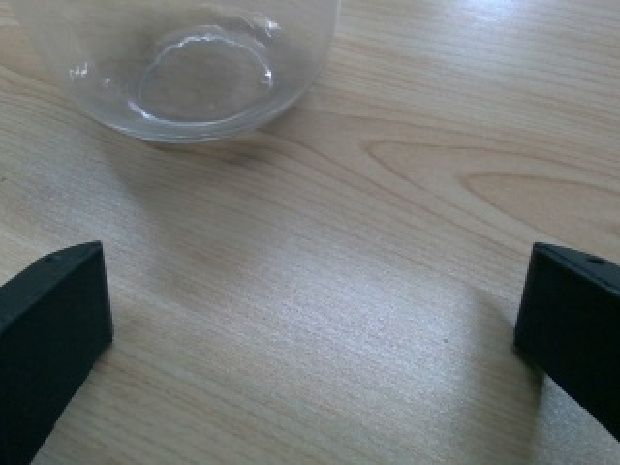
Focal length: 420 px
how far away is the spot at (353, 241) from the camera in this shot
(in centimeters)
=> ~11.0 cm
The spot at (458, 250) closer than 6 cm to the lens? Return a boolean.
=> false
Distance of the spot at (93, 123) from the lens? (in centimeters)
=> ~12.5 cm
The spot at (33, 227) or the spot at (617, 328), which one's closer?
=> the spot at (617, 328)
Give the depth of the spot at (446, 384) relative to the camera. (in centimeters)
=> ~9.4 cm
